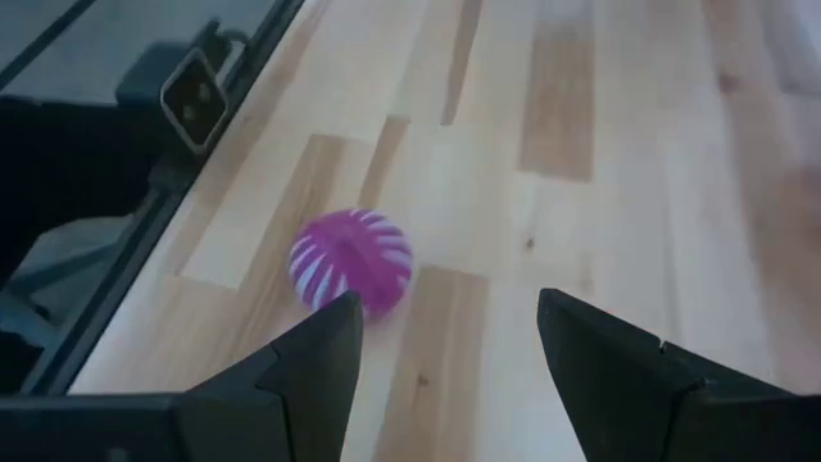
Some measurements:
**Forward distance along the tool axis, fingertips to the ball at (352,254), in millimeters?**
65 millimeters

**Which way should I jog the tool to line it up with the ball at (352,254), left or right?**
left

